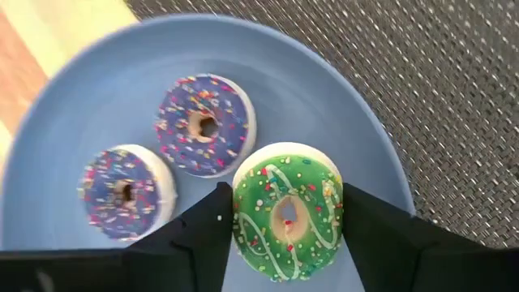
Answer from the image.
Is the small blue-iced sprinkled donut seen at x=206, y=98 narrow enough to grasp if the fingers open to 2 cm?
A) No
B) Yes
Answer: A
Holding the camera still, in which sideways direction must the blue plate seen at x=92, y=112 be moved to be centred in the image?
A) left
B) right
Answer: B
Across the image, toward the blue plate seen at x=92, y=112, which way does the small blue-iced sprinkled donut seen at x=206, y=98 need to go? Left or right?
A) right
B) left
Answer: B
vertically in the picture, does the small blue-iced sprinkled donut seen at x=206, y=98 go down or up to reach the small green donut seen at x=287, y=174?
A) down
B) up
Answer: A
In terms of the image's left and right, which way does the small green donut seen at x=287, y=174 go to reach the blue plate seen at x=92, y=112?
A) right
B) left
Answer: B
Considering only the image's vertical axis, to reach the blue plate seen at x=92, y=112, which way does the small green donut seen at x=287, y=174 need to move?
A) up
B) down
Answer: A
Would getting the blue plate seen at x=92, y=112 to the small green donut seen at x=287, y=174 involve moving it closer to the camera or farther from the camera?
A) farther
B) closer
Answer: B
